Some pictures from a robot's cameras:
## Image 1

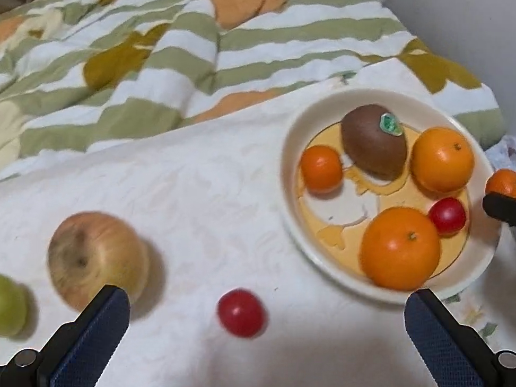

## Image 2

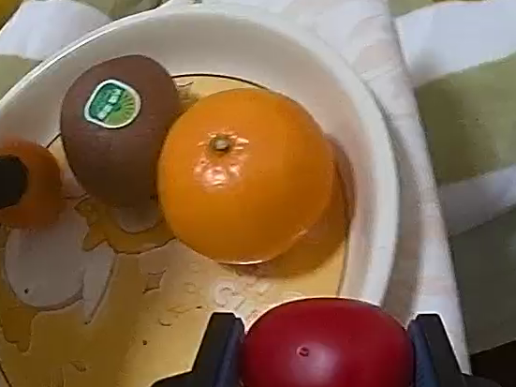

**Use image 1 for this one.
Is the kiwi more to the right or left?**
right

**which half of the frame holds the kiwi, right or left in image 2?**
left

